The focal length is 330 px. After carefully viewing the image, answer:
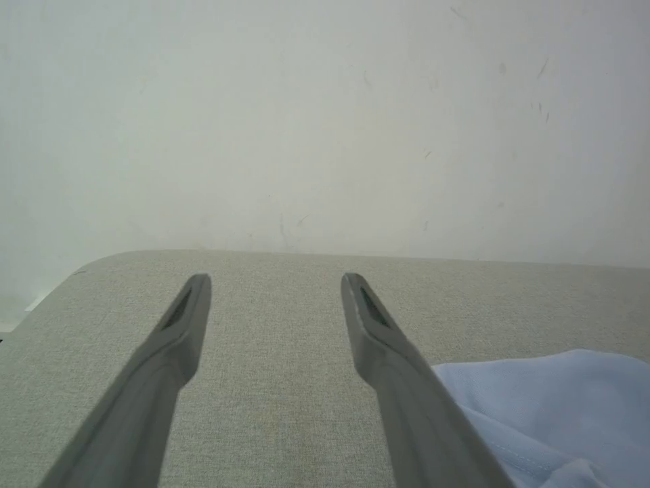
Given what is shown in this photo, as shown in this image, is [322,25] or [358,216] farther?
[358,216]

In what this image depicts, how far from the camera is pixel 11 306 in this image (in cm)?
67.5

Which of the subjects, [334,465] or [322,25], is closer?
[334,465]

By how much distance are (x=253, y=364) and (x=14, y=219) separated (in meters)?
0.623

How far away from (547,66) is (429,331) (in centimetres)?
45.7

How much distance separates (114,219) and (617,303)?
2.488 ft

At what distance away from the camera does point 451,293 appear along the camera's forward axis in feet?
1.318

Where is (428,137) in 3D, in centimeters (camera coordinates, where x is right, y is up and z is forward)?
(16.6, 17.3, 56.0)

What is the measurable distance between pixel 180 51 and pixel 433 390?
1.796 ft

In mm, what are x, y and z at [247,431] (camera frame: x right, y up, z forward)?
(-54, -131, 231)

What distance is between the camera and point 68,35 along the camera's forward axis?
42.5 cm

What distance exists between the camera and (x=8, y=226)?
22.54 inches

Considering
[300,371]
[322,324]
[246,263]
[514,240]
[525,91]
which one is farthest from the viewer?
[514,240]

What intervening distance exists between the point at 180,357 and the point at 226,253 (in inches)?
16.46

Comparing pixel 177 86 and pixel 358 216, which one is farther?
pixel 358 216

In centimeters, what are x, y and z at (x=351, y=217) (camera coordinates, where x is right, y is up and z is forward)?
(4.7, 4.8, 62.8)

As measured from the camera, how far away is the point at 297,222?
0.625 metres

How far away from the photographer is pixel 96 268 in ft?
1.395

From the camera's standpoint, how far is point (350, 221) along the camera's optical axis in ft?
2.072

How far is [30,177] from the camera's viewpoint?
0.527 m

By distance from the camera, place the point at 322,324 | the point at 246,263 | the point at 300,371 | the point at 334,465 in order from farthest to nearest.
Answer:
1. the point at 246,263
2. the point at 322,324
3. the point at 300,371
4. the point at 334,465

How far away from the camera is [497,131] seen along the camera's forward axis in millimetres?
566

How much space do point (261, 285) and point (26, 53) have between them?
1.638 feet
